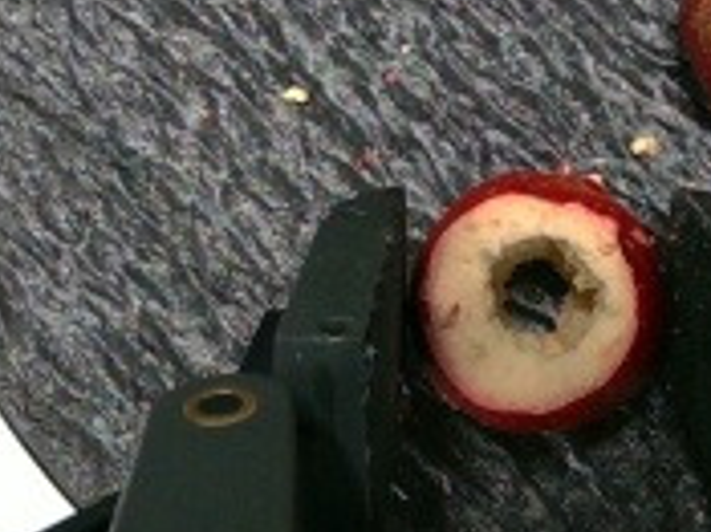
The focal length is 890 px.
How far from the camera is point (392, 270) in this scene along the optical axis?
87 millimetres

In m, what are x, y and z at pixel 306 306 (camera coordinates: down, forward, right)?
(0.003, 0.076, -0.004)

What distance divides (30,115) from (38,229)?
1.6cm

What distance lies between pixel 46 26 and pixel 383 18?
48 mm

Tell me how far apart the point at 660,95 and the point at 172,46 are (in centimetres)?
6.9

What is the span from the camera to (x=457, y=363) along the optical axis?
84 mm

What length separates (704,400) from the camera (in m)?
0.085

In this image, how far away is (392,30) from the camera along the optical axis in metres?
0.122

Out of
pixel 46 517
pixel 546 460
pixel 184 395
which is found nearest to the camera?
pixel 184 395

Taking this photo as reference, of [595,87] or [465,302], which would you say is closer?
[465,302]

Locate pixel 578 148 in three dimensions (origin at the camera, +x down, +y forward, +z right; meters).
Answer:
(-0.016, 0.116, 0.030)

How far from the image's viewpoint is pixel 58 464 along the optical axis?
122 mm

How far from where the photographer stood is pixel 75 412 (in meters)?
0.123

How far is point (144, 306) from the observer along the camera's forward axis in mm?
125

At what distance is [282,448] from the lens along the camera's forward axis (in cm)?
6.4

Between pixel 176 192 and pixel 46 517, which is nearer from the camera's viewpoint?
pixel 176 192

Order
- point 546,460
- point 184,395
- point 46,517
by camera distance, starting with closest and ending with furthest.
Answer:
1. point 184,395
2. point 546,460
3. point 46,517

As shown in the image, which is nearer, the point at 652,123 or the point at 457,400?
the point at 457,400

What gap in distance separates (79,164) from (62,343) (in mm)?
25

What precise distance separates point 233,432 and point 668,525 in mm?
66

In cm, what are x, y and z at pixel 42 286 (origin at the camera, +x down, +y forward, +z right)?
(0.2, 12.6, -4.2)

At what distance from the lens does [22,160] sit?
0.421 feet

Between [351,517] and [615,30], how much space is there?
75 millimetres
